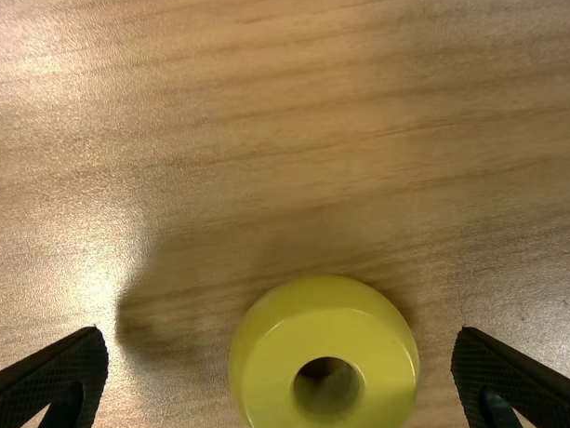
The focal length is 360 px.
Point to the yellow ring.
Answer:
[327, 334]

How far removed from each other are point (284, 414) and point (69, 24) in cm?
11.2

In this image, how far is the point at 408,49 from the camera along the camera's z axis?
9.6 centimetres

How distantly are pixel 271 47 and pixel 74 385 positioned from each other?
95mm

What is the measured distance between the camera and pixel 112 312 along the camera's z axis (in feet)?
0.337

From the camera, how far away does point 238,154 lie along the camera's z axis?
3.86 inches

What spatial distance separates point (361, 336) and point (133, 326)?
6.5cm

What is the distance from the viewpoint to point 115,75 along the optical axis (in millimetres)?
93

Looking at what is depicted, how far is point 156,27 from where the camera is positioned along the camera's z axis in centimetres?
9.2

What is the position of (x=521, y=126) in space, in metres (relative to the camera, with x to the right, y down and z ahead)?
(0.065, -0.024, 0.100)

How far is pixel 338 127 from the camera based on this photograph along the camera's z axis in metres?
0.098

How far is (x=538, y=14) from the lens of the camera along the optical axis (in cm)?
9.6

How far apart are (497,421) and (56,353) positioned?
9.7cm

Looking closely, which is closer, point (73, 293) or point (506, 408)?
point (506, 408)

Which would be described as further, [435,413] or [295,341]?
[435,413]

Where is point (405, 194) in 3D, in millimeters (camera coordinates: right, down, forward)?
(34, -5, 101)

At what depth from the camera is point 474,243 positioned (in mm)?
104
